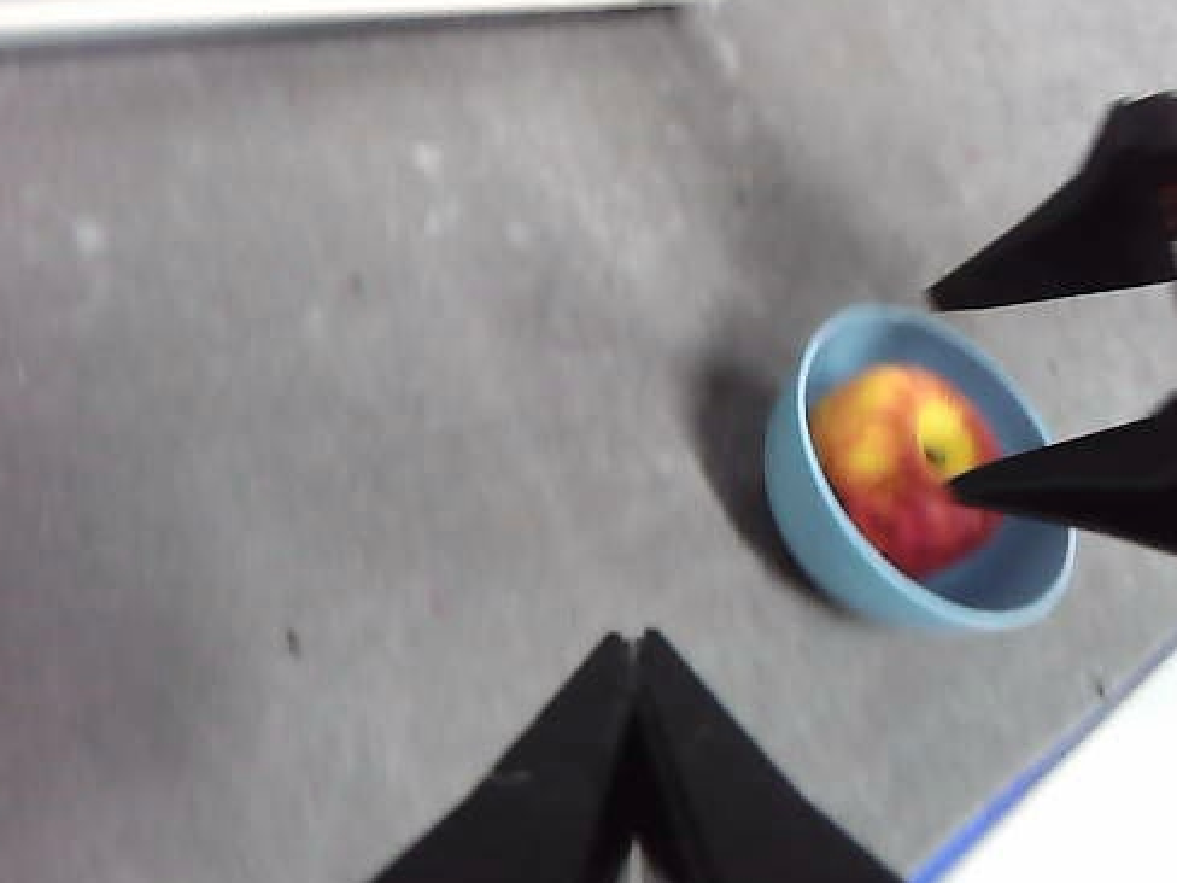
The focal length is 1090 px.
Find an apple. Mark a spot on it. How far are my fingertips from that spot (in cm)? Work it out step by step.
Where the fingertips would meet: pixel (644, 660), depth ≈ 12.3 cm
Apple: pixel (893, 433), depth ≈ 38.0 cm
Forward = object depth - fingertip depth = 38.0 - 12.3 = 25.7 cm
Right of the fingertips ≈ 8.8 cm
Down from the fingertips ≈ -1.7 cm
Straight-line distance = √(forward² + right² + down²) = √(25.7² + 8.8² + (-1.7)²) = 27.2 cm
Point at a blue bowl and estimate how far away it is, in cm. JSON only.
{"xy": [1006, 587], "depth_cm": 38.8}
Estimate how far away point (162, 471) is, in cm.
31.3
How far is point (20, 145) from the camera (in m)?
0.34
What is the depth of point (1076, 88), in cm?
72.7
